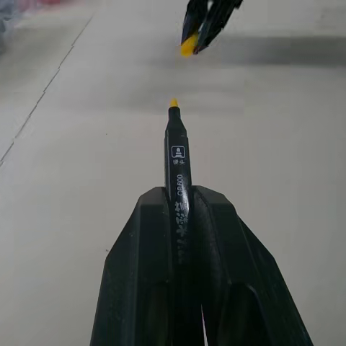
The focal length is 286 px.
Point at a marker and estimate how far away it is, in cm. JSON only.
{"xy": [177, 154], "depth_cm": 10.1}
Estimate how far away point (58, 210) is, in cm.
23.0
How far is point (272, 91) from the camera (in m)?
0.29
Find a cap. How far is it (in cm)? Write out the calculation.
Location: (188, 48)
Endpoints: (184, 55), (193, 33)
Apparent size = √((193 − 184)² + (55 − 33)²) = 24 px
True size ≈ 2.3 cm
Distance from the camera = focal length × true size / apparent size = 286 × 2.3 / 24 = 27.4 cm
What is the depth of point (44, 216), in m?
0.23
